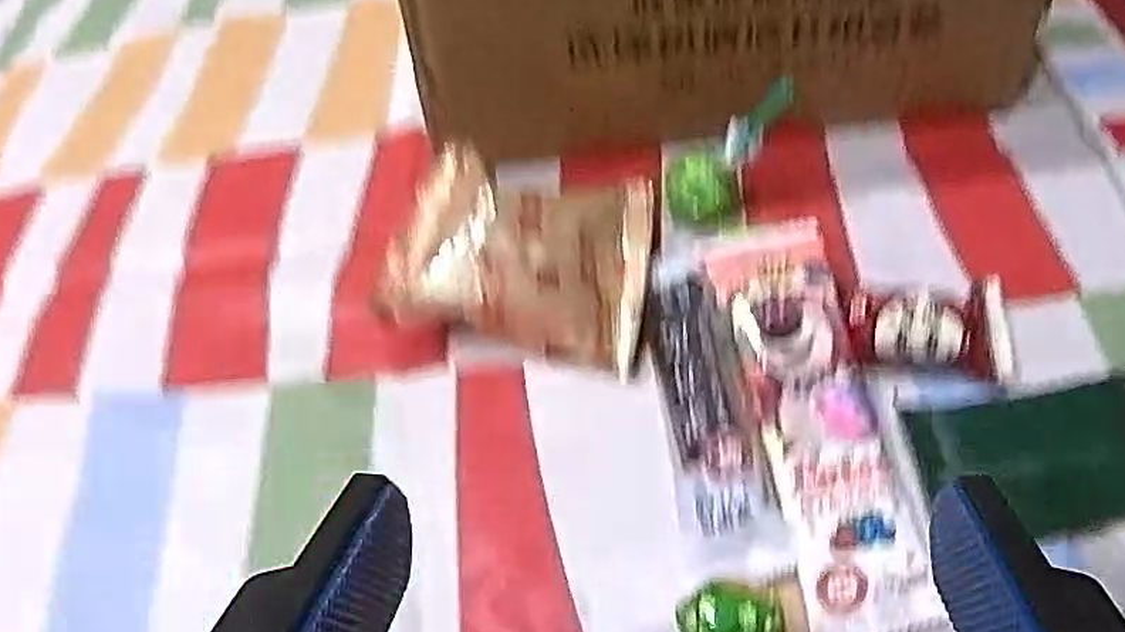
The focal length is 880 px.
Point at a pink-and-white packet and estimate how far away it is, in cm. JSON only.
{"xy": [831, 503], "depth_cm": 22.7}
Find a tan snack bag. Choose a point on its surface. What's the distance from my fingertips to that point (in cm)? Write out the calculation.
Where the fingertips would meet: pixel (668, 487), depth ≈ 13.1 cm
Tan snack bag: pixel (526, 276), depth ≈ 25.5 cm
Ahead = object depth − fingertip depth = 25.5 − 13.1 = 12.4 cm
Right of the fingertips ≈ -4.2 cm
Down from the fingertips ≈ -3.0 cm
Straight-line distance = √(ahead² + right² + down²) = √(12.4² + (-4.2)² + (-3.0)²) = 13.4 cm
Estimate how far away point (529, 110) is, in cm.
30.0
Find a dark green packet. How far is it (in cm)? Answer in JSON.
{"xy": [1044, 460], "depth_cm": 24.0}
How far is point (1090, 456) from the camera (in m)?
0.240
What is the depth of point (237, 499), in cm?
23.5
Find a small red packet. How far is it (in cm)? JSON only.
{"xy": [924, 325], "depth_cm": 25.6}
